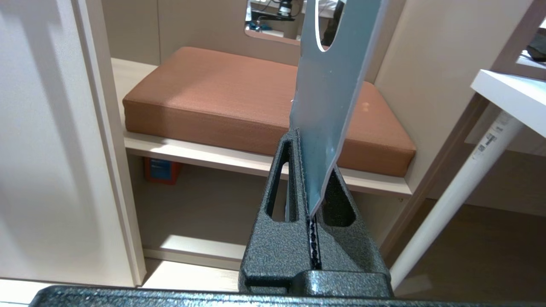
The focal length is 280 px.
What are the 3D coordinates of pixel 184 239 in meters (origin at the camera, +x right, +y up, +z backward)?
(-0.275, -0.252, -0.820)

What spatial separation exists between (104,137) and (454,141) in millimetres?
660

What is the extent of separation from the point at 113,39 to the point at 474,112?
3.448 ft

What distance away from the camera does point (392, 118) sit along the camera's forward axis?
72.5cm

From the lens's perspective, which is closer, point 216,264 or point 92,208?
point 92,208

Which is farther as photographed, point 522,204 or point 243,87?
point 522,204

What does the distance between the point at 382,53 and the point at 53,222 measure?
1026mm

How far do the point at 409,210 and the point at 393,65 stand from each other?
450 mm

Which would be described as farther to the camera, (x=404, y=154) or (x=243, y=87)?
(x=243, y=87)

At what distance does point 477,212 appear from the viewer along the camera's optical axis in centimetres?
123.1

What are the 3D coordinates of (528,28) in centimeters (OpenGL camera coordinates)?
(39.7, 20.1, -42.3)

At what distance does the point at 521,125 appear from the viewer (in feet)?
1.41

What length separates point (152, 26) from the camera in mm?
882

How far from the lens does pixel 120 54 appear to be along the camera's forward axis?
0.93 m

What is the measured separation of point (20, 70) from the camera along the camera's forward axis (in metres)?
0.40

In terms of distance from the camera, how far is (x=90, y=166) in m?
0.50

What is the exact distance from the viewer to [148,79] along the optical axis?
64.5cm
